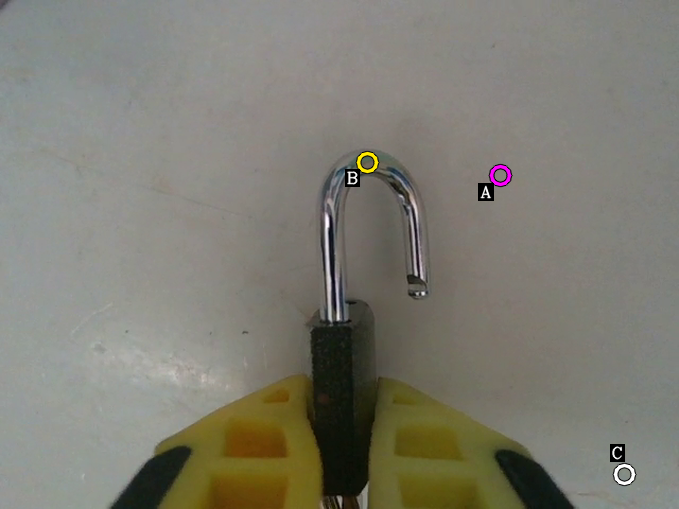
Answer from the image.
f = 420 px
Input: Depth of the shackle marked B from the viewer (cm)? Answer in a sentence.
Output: The depth is 8.0 cm.
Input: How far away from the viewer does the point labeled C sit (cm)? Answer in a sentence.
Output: The depth is 10.5 cm.
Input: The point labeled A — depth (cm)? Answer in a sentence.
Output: The camera is 9.5 cm from the point labeled A.
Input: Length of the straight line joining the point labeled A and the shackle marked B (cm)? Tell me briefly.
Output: 3.5 cm or so.
